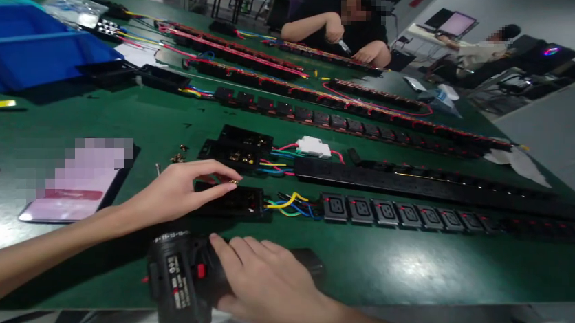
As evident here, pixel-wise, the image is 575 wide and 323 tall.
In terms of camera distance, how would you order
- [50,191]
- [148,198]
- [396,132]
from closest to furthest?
1. [148,198]
2. [50,191]
3. [396,132]

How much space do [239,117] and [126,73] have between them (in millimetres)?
288

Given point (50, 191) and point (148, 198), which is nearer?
point (148, 198)

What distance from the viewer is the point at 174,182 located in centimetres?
23.0

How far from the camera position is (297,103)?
0.65 metres

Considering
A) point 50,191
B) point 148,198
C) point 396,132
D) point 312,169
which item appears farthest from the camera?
point 396,132

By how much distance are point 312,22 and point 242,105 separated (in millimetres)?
695

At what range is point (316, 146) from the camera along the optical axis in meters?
0.50

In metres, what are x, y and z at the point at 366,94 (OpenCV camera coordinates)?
(0.316, -0.357, 0.862)

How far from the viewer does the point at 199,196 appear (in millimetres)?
248

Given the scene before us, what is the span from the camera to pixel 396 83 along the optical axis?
107.8 centimetres

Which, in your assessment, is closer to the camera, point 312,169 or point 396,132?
point 312,169

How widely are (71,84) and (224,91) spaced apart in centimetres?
31.2

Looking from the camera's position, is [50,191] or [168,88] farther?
[168,88]

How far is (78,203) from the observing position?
0.859 feet

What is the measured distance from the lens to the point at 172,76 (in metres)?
0.47

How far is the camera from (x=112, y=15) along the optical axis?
1.902ft

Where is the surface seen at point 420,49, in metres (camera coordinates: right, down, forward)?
(2.822, -3.168, 4.544)

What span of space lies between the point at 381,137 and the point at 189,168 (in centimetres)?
57.0

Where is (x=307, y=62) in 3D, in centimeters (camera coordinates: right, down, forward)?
(9.2, -60.9, 94.5)

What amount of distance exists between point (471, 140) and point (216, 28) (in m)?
1.13

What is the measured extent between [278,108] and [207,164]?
13.77 inches

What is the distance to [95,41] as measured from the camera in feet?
1.23
